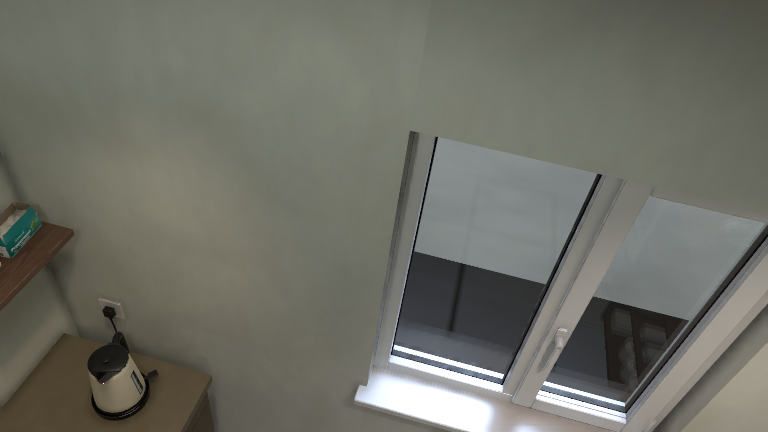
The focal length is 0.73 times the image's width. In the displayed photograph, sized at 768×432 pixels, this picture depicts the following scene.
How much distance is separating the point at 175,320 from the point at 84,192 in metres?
0.553

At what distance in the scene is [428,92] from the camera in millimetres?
1141

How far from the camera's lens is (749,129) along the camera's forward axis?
1034 mm

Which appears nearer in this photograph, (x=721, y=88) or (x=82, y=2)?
(x=721, y=88)

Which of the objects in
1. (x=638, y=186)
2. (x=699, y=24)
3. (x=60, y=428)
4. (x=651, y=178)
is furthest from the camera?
(x=60, y=428)

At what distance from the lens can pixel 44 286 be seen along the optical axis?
1894 mm

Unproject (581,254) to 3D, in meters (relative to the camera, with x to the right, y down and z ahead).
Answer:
(0.502, 0.098, 1.427)

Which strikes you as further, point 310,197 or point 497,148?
point 310,197

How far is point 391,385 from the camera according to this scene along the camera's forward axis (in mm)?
1921

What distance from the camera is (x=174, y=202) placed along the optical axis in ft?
5.047

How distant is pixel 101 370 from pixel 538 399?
1382 millimetres

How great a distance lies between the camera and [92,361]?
5.718 feet

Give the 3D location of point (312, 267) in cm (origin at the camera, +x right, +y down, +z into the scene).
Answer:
(-20.1, 14.5, 157.6)

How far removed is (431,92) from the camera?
1.139 meters

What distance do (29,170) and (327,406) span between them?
4.069ft

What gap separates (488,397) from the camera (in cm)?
192.8

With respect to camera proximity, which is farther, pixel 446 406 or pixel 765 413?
pixel 446 406

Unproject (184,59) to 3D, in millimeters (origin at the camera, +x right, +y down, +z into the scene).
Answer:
(-437, -343, 1230)

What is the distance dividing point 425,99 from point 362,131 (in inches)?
6.60

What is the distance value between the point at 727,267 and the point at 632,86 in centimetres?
290.8

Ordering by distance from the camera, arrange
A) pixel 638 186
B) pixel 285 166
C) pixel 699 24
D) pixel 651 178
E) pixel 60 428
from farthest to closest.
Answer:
pixel 60 428 > pixel 285 166 > pixel 638 186 > pixel 651 178 > pixel 699 24

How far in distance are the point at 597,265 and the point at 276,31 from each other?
37.12 inches

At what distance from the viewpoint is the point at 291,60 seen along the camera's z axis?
46.00 inches
